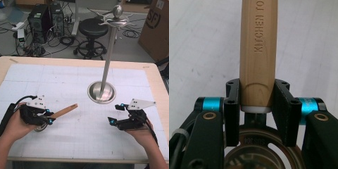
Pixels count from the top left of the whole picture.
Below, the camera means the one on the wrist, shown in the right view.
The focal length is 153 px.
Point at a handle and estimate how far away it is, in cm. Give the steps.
Position in the image: (258, 53)
Opposite edges: (240, 55), (275, 57)
Size in the image = sqrt((275 - 240)^2 + (57 - 55)^2) = 35 px
True size ≈ 1.9 cm
Depth = focal length * true size / size in the image = 153 * 1.9 / 35 = 8.3 cm
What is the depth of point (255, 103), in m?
0.080
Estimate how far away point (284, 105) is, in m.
0.072
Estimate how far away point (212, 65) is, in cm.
18.5
